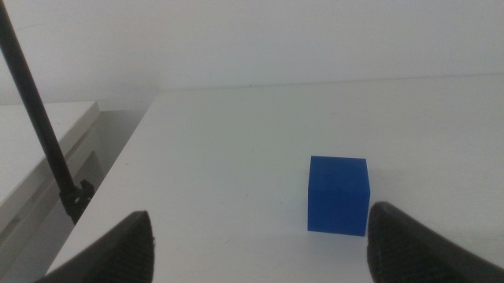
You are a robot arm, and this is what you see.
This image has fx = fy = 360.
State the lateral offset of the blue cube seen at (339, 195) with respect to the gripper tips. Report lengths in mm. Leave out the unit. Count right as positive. 70
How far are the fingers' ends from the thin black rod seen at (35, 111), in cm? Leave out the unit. 39.0
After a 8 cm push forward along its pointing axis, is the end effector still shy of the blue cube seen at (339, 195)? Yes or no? yes
